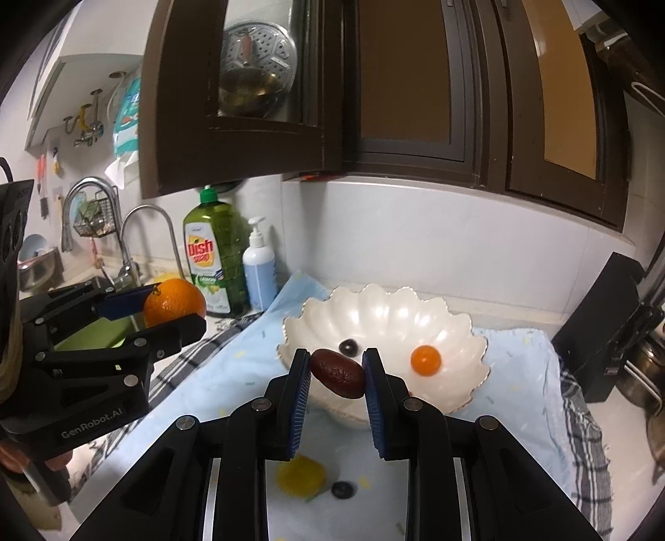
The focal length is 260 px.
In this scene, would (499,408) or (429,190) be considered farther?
(429,190)

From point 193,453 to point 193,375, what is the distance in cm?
33.5

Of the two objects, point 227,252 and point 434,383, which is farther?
point 227,252

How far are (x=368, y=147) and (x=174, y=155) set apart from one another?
42.6cm

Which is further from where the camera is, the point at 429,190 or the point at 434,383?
the point at 429,190

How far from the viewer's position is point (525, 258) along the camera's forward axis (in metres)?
0.36

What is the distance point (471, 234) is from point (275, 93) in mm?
403

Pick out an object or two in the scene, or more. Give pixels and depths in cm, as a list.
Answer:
- dark berry [348, 346]: 36.9 cm
- yellow fruit [301, 475]: 18.2 cm
- wrinkled dark red date [338, 373]: 10.8 cm

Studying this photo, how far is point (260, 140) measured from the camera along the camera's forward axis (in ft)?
0.85

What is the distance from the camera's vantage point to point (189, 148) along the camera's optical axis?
185mm

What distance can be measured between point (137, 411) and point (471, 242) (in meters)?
0.45

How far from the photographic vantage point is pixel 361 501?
185mm

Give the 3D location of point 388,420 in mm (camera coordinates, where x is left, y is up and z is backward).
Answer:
(-17, -42, -72)

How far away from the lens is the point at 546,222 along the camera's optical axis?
31.7cm

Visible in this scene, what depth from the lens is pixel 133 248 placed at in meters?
0.66

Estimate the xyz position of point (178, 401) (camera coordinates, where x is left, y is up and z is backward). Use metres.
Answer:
(0.217, -0.158, -0.280)

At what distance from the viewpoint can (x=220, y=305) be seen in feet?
1.50

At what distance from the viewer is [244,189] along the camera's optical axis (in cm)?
45.7
